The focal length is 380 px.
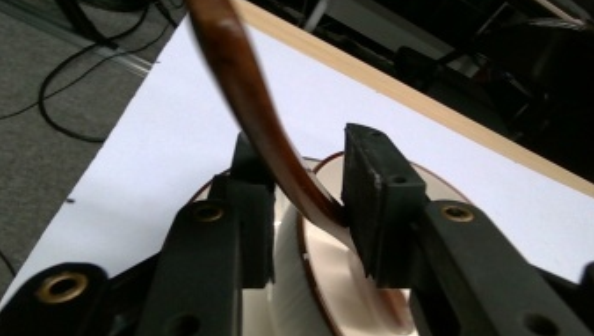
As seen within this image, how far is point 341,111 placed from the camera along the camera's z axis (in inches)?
12.90

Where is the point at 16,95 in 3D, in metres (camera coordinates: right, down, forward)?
(-0.715, -0.184, 0.938)

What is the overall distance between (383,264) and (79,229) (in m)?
0.13

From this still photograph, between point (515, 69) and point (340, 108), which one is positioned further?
point (515, 69)

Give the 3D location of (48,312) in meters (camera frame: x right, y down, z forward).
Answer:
(-0.035, 0.020, 0.053)

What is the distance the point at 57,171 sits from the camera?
869mm

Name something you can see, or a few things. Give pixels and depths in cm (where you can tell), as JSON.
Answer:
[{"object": "cup", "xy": [290, 289], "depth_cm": 11.8}, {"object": "spoon handle", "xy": [241, 69]}]

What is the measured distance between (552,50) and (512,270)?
1.08 m

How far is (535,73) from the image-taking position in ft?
3.19

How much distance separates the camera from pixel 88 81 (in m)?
1.09

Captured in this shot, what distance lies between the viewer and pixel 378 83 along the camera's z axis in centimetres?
45.4

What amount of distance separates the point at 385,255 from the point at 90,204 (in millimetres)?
139

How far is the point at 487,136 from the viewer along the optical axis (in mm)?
528

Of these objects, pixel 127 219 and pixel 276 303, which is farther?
pixel 127 219

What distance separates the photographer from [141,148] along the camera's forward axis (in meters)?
0.20

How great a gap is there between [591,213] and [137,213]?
517mm

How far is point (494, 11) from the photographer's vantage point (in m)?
1.71

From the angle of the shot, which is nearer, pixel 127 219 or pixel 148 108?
pixel 127 219
